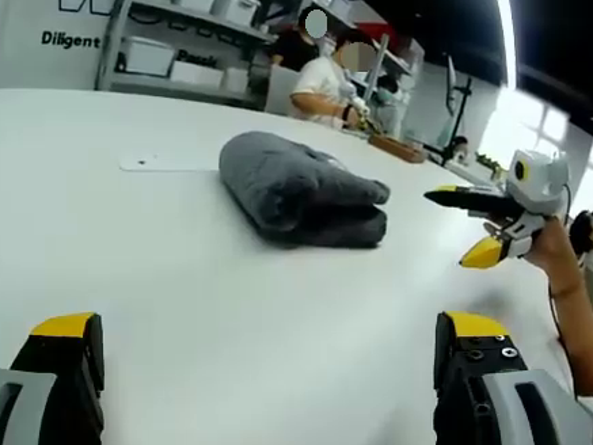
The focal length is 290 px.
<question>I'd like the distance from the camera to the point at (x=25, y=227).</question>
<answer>0.15 meters.</answer>
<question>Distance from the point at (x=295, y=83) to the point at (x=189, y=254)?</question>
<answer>1.70 meters.</answer>
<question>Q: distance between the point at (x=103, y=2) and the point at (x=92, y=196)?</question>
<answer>2.43 meters.</answer>
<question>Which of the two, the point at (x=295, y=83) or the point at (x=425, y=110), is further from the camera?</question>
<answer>The point at (x=425, y=110).</answer>
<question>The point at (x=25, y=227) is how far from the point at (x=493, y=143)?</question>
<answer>5.74 meters.</answer>
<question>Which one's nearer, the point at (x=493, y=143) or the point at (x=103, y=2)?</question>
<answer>The point at (x=103, y=2).</answer>
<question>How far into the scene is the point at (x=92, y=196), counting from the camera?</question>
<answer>0.23 meters.</answer>
